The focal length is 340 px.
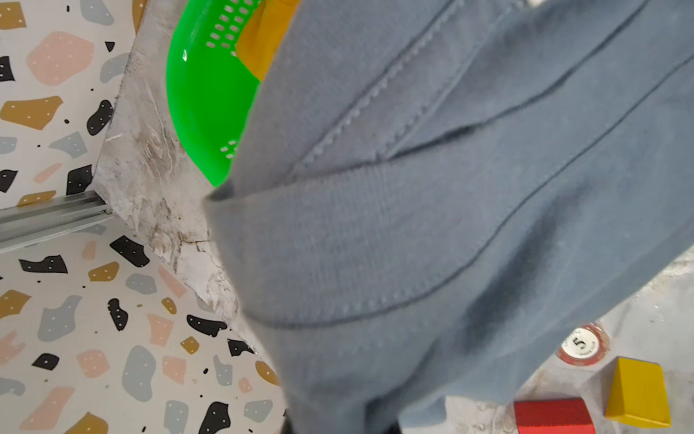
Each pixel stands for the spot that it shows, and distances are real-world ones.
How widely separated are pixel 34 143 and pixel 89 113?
0.06 metres

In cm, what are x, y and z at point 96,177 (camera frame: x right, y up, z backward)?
(-34.3, 5.2, -45.8)

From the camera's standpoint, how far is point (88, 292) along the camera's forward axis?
431 mm

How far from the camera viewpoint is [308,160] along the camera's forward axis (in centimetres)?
6.2

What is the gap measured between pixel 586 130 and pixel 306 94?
71 millimetres

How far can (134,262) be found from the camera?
49.3 cm

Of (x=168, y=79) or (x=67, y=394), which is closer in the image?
(x=168, y=79)

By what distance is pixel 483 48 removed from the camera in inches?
2.53

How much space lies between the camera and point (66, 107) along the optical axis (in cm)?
38.6

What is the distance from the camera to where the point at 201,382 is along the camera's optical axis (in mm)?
444

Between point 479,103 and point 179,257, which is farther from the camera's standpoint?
point 179,257

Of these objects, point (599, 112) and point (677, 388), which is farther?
point (677, 388)

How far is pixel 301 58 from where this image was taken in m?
0.06

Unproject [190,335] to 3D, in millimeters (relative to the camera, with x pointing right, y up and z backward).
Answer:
(-214, -149, -471)

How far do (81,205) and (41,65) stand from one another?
0.20 meters

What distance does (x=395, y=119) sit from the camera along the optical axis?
5.9cm

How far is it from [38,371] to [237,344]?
0.705 feet

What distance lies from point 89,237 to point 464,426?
0.53 meters

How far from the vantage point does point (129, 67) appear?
0.39 meters

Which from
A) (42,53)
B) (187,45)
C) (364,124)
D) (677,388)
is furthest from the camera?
(42,53)

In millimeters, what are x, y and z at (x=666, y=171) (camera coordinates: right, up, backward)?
(101, 14, -105)

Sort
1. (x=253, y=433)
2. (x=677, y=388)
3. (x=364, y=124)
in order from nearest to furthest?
(x=364, y=124) → (x=677, y=388) → (x=253, y=433)

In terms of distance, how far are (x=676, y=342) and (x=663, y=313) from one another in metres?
0.02
